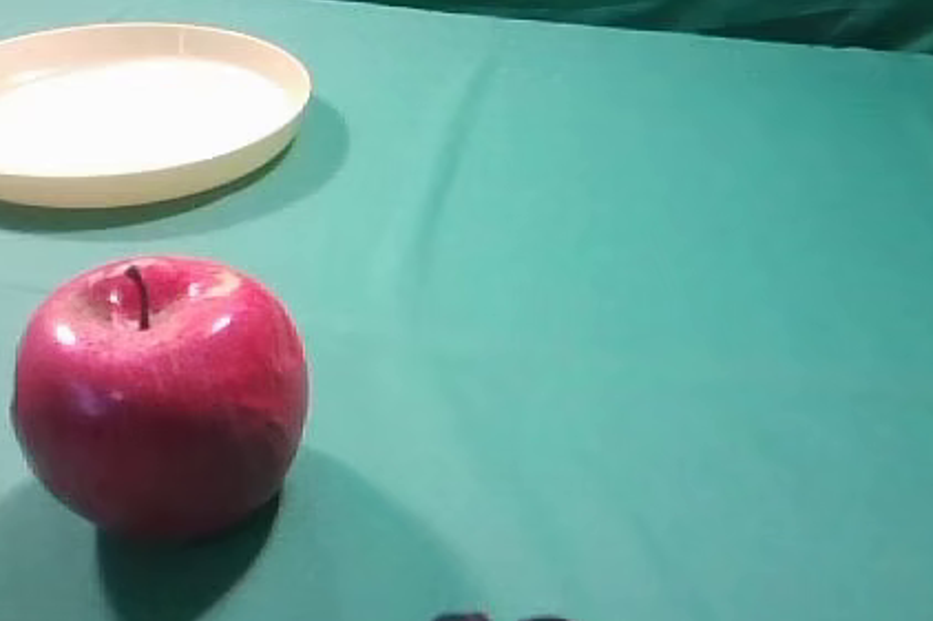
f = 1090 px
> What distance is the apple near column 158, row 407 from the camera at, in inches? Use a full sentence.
Seen from the camera, the apple near column 158, row 407 lies at a depth of 10.8 in.
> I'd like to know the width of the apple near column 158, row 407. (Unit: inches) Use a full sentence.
To fit around the apple near column 158, row 407, the fingers should spread 3.0 in.
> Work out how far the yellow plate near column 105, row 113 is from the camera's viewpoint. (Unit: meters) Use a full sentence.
The depth of the yellow plate near column 105, row 113 is 0.551 m.
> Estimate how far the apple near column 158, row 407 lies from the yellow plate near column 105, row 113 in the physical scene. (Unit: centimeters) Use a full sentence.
Going straight from the yellow plate near column 105, row 113 to the apple near column 158, row 407 covers 33.1 cm.
